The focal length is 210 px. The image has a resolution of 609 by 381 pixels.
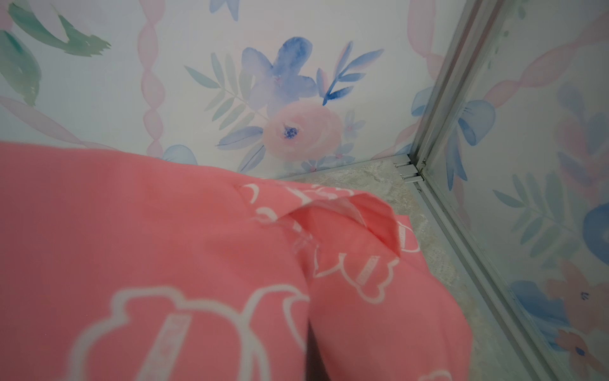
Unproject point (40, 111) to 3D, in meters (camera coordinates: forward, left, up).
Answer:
(0.303, 0.354, 0.107)

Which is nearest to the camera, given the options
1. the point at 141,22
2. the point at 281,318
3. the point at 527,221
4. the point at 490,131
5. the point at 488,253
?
the point at 281,318

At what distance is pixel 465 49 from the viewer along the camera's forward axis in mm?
283

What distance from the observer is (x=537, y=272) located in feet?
0.882

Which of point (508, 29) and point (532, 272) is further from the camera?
point (532, 272)

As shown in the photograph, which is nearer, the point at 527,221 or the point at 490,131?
the point at 527,221

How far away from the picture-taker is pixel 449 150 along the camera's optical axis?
37.7cm

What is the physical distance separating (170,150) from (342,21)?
1.065ft

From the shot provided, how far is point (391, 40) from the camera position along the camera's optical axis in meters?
0.291

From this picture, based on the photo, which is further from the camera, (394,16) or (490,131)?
(490,131)

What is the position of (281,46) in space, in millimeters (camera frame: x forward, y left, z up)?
(280, 10, 178)

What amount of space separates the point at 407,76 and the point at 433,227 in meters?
0.225

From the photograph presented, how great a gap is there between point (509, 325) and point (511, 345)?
0.022 metres

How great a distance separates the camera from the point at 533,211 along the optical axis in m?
0.261

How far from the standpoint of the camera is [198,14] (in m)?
0.247

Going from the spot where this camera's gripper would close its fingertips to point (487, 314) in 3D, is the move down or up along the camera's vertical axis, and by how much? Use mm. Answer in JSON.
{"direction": "down", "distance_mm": 93}

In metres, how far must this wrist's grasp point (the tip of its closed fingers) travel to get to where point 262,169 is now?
0.355

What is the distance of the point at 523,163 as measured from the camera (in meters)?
0.263

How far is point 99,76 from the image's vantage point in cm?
28.1

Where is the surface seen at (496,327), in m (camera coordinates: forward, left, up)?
(0.259, -0.254, -0.155)

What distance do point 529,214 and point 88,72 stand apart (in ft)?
1.922

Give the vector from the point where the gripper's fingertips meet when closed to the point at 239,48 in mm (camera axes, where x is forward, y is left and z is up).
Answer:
(183, 63, 223)

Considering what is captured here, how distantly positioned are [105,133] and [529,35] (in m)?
0.571

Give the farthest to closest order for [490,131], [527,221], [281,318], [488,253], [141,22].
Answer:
[488,253] > [490,131] > [527,221] > [141,22] > [281,318]

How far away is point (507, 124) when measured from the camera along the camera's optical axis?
274 mm

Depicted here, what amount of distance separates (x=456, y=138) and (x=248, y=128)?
35.3cm

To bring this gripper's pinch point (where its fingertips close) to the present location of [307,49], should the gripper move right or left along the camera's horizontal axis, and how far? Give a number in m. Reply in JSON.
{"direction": "right", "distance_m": 0.026}
